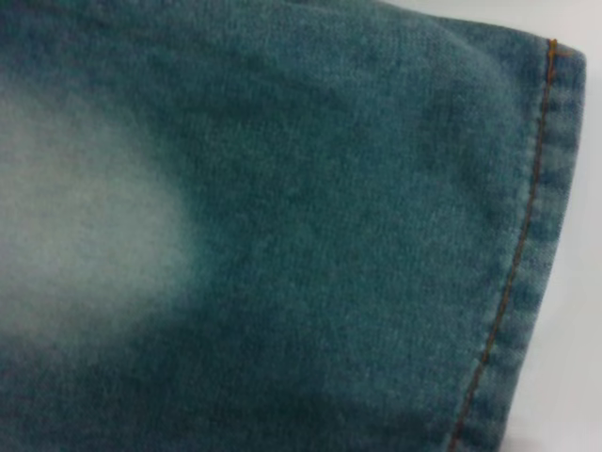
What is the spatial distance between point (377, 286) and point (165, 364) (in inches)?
3.17

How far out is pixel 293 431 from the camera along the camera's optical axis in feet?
0.649

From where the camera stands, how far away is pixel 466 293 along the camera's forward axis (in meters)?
0.206

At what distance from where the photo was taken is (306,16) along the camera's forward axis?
21.2 cm

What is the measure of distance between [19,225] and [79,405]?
0.069 metres

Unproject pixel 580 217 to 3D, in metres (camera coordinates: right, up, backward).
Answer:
(0.102, 0.004, -0.215)

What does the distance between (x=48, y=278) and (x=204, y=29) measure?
0.107m

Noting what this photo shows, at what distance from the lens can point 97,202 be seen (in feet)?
0.698

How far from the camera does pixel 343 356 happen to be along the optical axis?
20.1 centimetres

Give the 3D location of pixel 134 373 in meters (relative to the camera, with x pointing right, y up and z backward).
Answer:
(-0.060, -0.051, -0.201)

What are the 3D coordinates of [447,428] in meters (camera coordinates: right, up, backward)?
(0.048, -0.069, -0.198)

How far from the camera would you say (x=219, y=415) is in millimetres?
199

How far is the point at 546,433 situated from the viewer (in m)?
0.201

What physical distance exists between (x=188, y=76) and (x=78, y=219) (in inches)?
2.65

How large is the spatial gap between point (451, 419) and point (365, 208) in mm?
80

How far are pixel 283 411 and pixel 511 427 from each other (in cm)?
8.0

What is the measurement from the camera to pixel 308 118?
218 mm

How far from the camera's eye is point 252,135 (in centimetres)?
21.7
